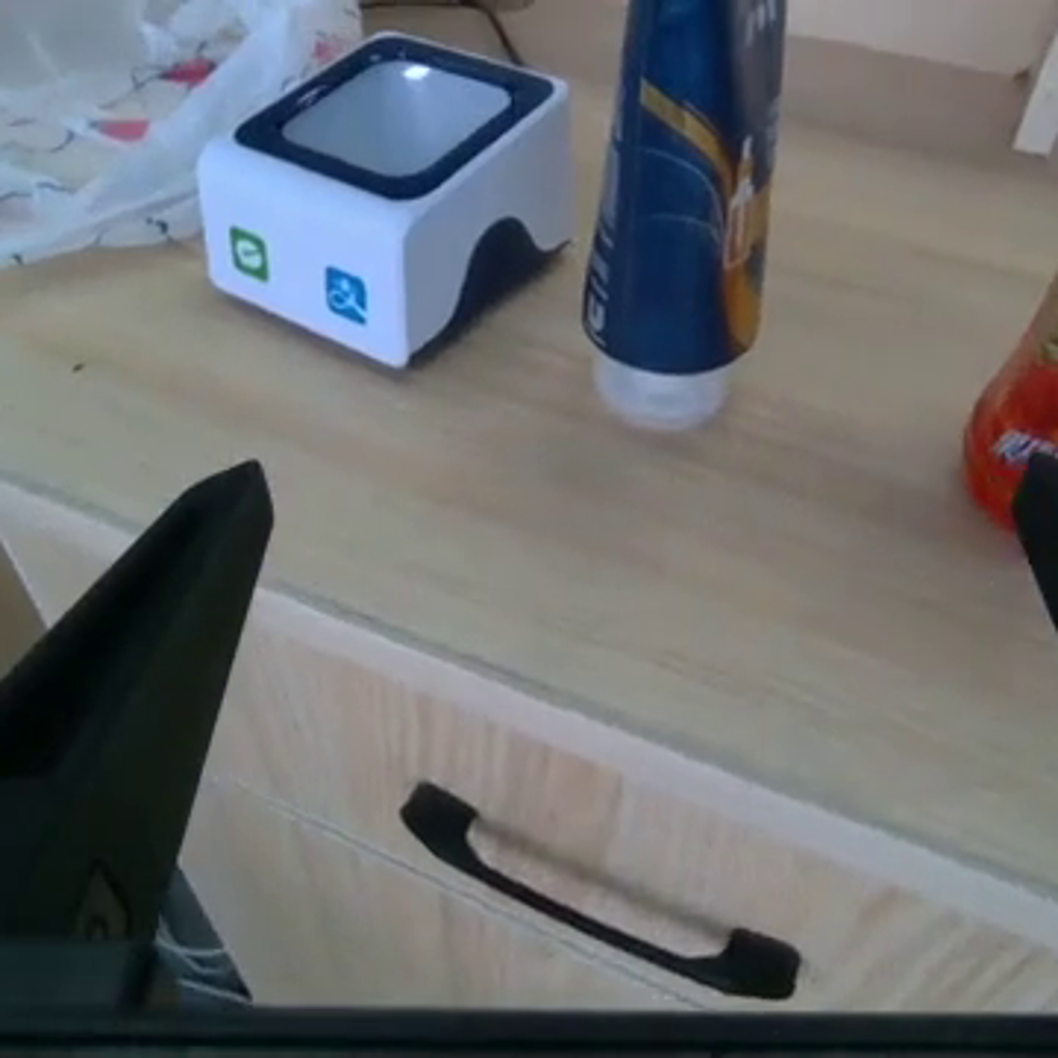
Q1. If every pixel's x is replaced by image width minus x, does the white cube scanner then sit to the left or right of the bottle seen at column 677, row 265?
A) left
B) right
A1. B

Q2. If something is placed just left of the bottle seen at column 677, row 265 in the picture, is it on the side of the bottle seen at column 677, row 265 that faces the white cube scanner?
A) no
B) yes
A2. B

